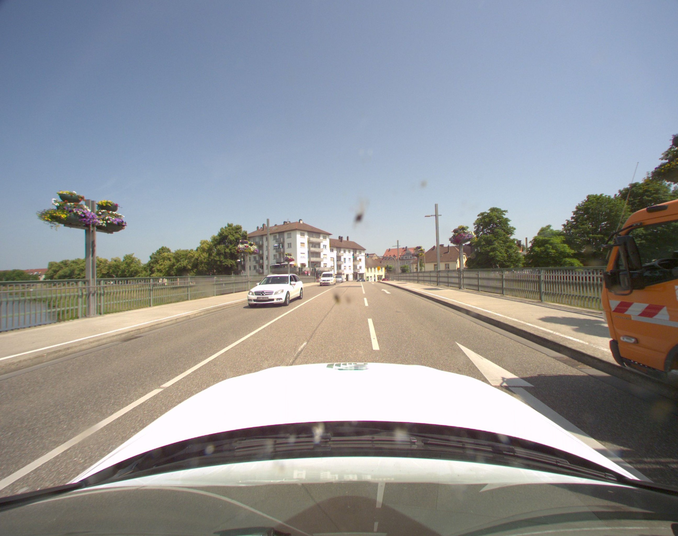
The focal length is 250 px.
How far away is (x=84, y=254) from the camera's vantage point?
8.59m

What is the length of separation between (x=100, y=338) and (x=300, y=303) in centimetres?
710

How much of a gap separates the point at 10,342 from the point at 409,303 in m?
11.7

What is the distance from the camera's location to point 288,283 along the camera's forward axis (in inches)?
532

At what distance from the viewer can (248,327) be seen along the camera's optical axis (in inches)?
279

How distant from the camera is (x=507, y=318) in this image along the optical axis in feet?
22.4

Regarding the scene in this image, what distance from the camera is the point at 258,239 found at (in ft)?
262

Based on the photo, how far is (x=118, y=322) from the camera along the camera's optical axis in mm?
7902

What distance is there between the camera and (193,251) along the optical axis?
75.6 metres

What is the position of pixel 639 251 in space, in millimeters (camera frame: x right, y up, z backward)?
(3170, 162, -2723)

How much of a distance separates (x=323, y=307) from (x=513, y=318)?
21.3 ft

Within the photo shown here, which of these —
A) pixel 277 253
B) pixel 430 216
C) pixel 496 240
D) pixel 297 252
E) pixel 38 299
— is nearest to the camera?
pixel 38 299

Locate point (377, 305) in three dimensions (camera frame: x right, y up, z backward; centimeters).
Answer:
(140, -161, -1052)

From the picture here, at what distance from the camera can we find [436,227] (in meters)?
21.9

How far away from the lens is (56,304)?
7654 mm

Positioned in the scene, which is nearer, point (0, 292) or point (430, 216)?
point (0, 292)

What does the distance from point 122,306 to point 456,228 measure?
18.4 meters

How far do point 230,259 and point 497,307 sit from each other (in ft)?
250

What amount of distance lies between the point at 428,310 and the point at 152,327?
8.82m

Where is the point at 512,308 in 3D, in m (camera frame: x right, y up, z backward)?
(5.49, -1.35, -8.27)

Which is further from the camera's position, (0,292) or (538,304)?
(538,304)

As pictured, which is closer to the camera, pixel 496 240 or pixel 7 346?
pixel 7 346

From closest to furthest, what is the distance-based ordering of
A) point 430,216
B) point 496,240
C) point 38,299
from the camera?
point 38,299 < point 430,216 < point 496,240
